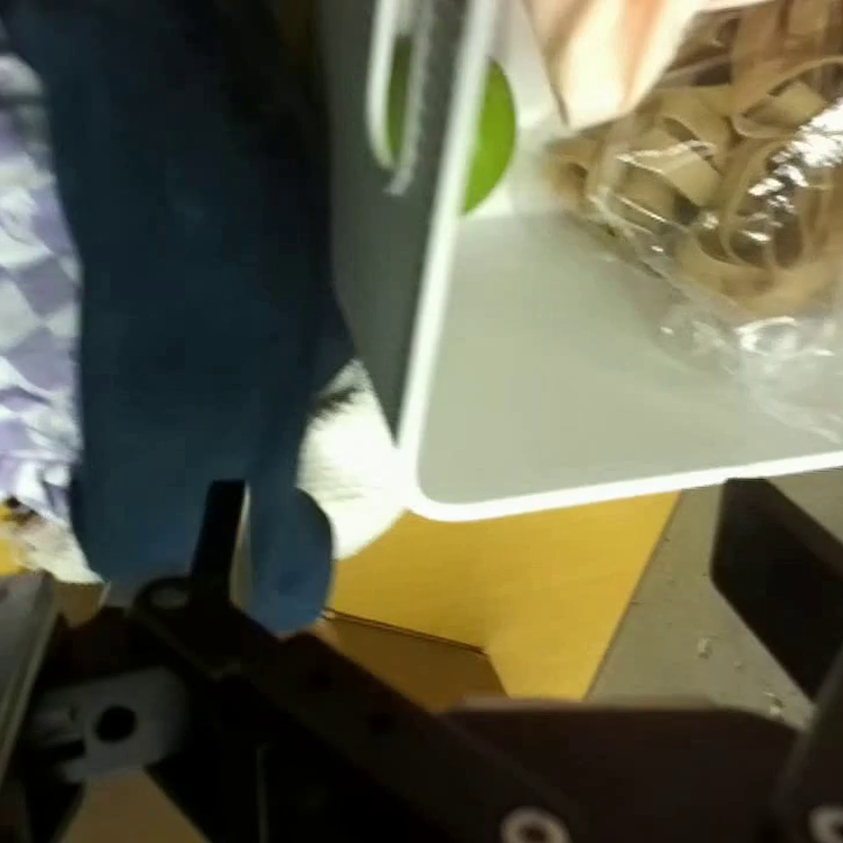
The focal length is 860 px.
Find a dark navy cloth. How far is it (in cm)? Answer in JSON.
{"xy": [186, 153], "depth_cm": 21.7}
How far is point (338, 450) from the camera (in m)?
0.352
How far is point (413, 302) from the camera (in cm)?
21.6
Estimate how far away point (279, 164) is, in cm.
23.6
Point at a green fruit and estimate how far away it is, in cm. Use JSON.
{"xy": [499, 109], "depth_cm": 27.7}
